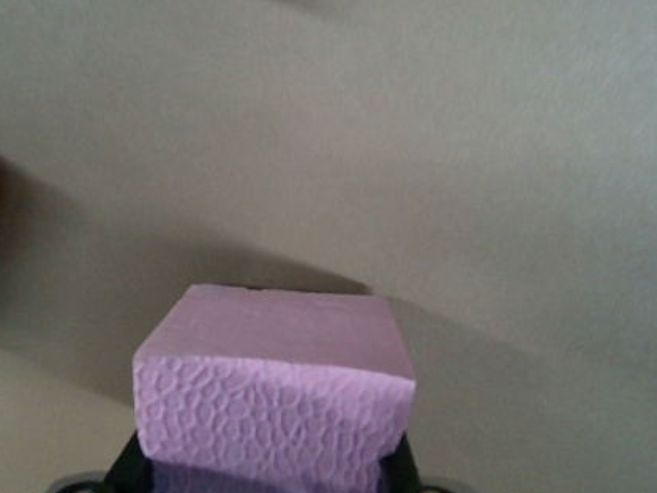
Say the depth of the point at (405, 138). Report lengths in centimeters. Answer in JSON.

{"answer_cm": 18.1}

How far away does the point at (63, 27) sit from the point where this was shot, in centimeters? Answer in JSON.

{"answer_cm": 17.5}

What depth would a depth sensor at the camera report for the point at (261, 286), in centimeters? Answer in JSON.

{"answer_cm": 19.8}

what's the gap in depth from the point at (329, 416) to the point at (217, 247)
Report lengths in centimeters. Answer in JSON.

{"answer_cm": 6.5}

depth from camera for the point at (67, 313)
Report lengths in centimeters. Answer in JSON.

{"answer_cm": 20.4}

